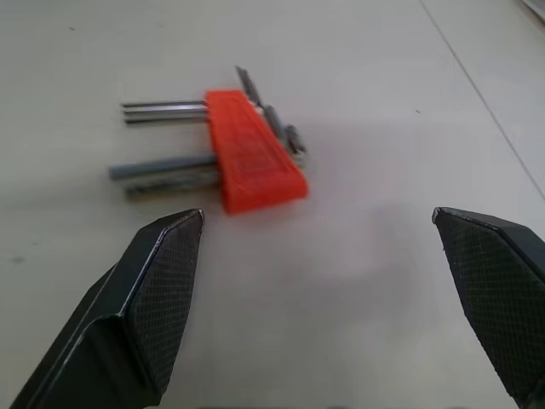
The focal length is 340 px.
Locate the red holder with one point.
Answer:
(251, 153)

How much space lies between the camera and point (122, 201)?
0.109 metres

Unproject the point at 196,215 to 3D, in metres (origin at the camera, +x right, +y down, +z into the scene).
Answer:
(-0.021, 0.003, 0.099)

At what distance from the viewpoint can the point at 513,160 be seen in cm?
17.9

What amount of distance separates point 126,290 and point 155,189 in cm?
5.8

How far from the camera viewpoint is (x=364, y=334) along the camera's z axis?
111mm

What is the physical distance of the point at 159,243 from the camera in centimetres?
7.2

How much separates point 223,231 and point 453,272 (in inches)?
2.76

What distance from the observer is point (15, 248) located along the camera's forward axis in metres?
0.094

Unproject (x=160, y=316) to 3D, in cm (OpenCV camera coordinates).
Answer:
(-2.2, 2.3, 6.8)

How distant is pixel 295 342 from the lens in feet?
0.329

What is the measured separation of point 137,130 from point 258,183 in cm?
5.0

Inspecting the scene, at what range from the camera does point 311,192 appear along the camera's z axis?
0.133 m

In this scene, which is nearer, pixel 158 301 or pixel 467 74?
pixel 158 301

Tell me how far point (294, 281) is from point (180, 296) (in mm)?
46

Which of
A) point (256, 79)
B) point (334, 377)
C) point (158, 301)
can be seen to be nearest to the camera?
point (158, 301)

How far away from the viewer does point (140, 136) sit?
0.122m

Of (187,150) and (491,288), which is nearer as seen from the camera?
(491,288)
